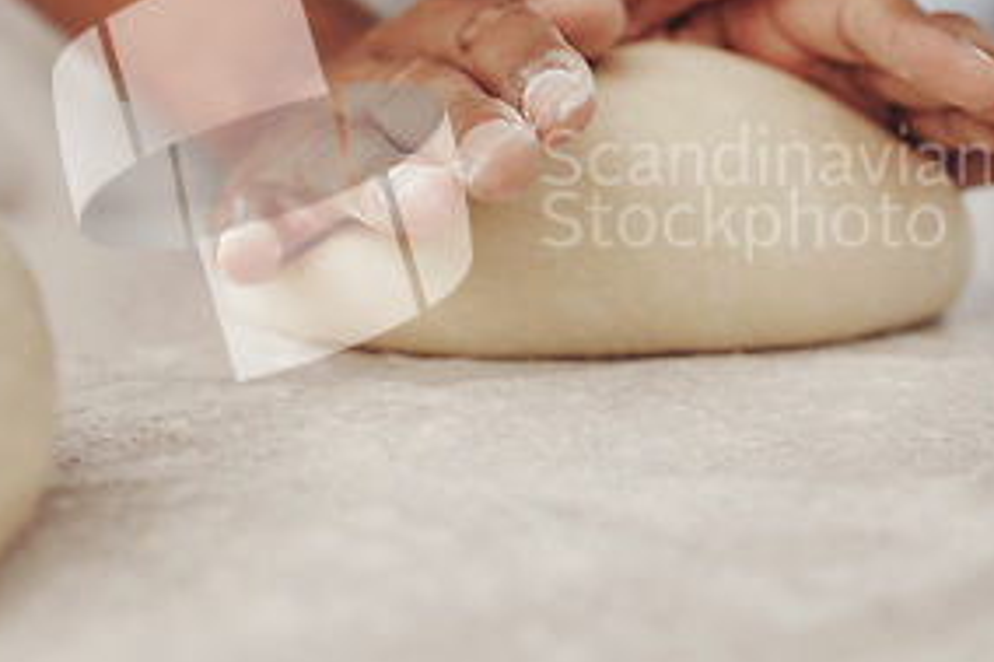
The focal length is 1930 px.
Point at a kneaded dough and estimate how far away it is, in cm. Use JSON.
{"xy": [673, 232], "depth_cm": 60.9}
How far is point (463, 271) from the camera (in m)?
0.601
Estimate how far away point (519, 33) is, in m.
0.573
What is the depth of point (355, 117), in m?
0.592
